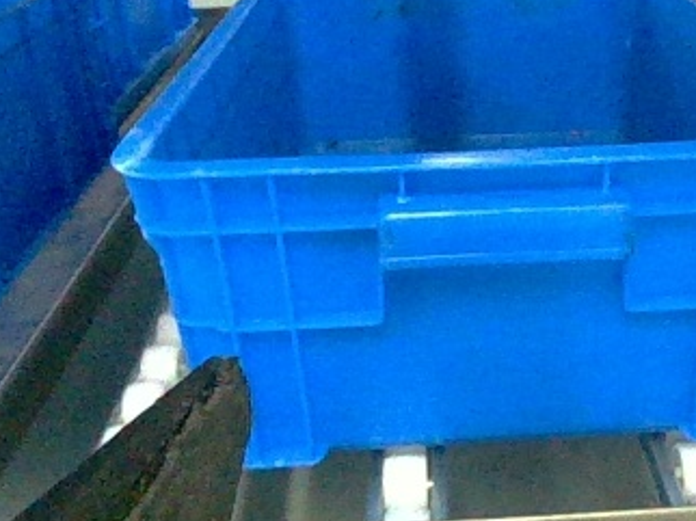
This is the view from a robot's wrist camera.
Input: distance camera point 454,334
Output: 40.2 cm.
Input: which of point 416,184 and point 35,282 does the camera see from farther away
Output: Point 35,282.
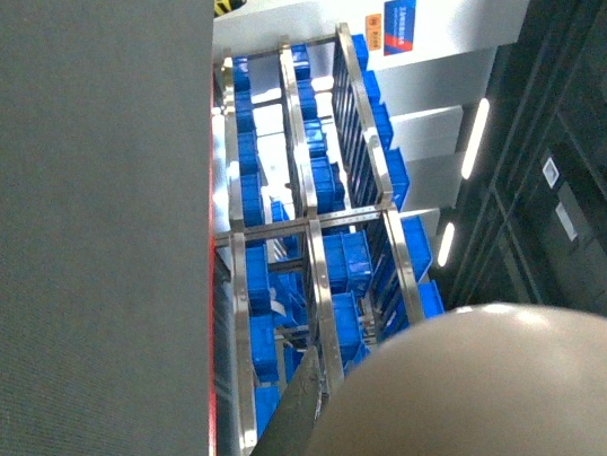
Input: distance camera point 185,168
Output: 66.8 cm.
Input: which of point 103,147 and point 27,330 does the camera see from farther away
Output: Point 103,147.
